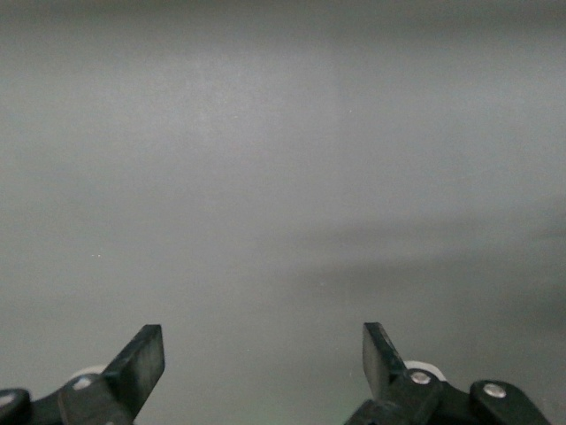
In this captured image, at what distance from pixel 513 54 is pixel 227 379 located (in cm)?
71.8

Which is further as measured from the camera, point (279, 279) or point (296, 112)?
point (279, 279)

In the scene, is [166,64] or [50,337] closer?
[166,64]

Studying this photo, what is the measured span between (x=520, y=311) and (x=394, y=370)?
0.617 m

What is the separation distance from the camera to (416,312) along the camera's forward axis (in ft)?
1.952

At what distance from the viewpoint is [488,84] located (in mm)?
530

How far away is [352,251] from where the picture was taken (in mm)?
579

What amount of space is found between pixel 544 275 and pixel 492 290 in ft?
0.297

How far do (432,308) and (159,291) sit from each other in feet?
1.565

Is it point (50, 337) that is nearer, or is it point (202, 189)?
point (202, 189)

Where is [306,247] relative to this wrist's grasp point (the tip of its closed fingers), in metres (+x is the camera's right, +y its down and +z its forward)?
(0.045, -0.010, 0.415)

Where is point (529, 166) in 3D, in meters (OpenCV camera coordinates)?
(0.395, -0.081, 0.550)

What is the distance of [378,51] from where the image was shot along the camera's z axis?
524 mm

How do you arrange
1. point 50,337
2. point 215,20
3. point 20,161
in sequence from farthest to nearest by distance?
1. point 50,337
2. point 20,161
3. point 215,20

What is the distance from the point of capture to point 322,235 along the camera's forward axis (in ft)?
1.886

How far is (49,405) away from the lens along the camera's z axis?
103mm

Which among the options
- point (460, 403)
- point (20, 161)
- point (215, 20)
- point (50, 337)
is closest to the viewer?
point (460, 403)

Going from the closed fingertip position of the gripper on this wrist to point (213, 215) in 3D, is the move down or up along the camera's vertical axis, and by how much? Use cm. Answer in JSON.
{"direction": "up", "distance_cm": 6.3}

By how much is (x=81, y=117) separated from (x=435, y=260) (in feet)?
2.063

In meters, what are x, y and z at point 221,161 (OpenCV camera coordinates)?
(-0.104, -0.089, 0.556)

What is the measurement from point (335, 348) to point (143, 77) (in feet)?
1.821

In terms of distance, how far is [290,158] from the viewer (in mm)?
554

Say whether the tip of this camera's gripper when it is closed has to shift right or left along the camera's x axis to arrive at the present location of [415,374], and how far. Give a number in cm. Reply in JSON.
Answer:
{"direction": "right", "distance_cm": 5.0}

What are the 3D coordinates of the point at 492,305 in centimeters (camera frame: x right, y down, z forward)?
(35.9, 15.6, 59.1)

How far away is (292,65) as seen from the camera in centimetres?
52.9

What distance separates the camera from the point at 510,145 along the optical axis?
54.5 cm

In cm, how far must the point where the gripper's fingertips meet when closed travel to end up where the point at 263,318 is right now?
45.3
